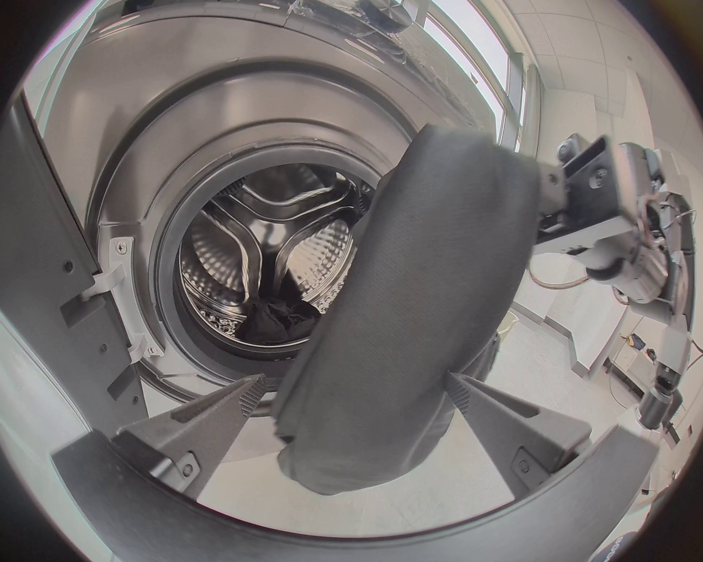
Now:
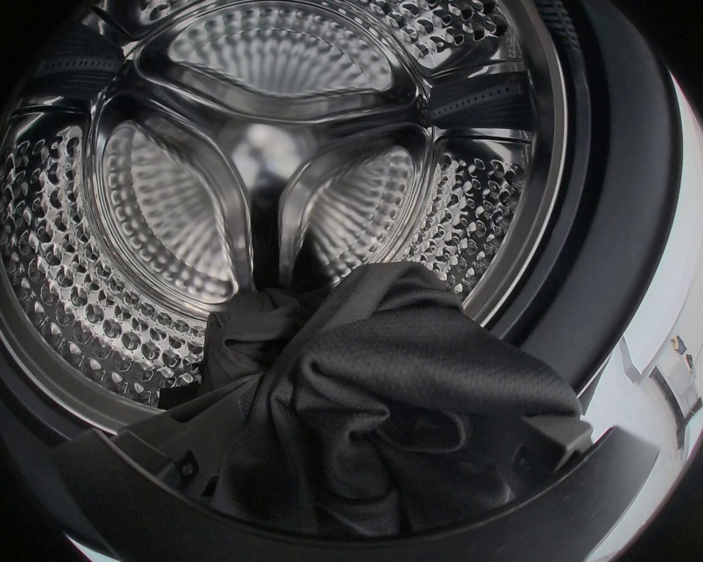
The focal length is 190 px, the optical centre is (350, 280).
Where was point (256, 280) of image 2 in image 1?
[259, 293]
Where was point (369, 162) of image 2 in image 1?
[324, 229]
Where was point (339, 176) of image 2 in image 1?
[307, 238]
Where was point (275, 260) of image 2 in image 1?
[272, 282]
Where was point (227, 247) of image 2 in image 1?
[248, 275]
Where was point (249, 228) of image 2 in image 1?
[261, 266]
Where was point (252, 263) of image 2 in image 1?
[260, 283]
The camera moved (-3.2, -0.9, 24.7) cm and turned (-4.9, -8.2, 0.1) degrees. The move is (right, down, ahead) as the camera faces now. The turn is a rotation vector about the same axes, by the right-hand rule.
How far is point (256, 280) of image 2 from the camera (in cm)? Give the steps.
Same point in image 1: (259, 293)
Lens distortion: small
With the camera's turn undone = (259, 293) rotated by (4.9, 8.2, -0.1) degrees = (291, 277)
Parallax in x = 291 - 256 = 35 px
Pixels from centre = 291 - 350 = -59 px
Depth = (focal length × move right - pixels from centre × move ahead) / parallax = (190 × (-3.2) - (-59) × 24.7) / 35 = (-608 - (-1457.3)) / 35 = 849.3 / 35 = 24.3 cm
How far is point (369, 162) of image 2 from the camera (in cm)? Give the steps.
Same point in image 1: (324, 229)
Lens distortion: too large to triangulate
Depth ≈ 23.8 cm
